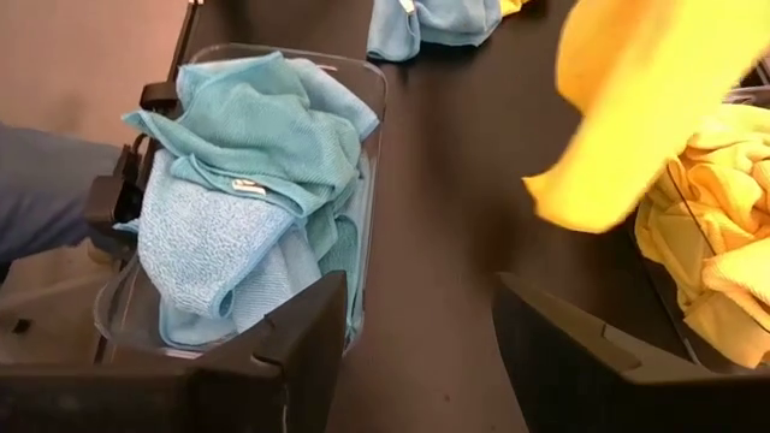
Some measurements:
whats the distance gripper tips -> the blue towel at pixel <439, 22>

The separation between the fingertips and the blue towel at pixel <439, 22> measures 44.3 centimetres.

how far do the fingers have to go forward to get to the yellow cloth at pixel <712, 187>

Ignoring sideways offset, the yellow cloth at pixel <712, 187> is ahead of the fingertips along the gripper's axis by 21.9 centimetres.

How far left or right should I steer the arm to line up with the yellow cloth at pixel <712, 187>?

The off-center distance of the yellow cloth at pixel <712, 187> from the gripper centerline is 26.2 centimetres right.

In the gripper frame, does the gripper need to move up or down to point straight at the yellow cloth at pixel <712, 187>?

For pointing at the yellow cloth at pixel <712, 187>, the required vertical shift in the gripper's frame is down.

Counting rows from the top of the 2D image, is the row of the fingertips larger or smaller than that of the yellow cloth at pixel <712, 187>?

The row number is larger for the fingertips.

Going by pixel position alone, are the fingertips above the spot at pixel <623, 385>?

Yes.

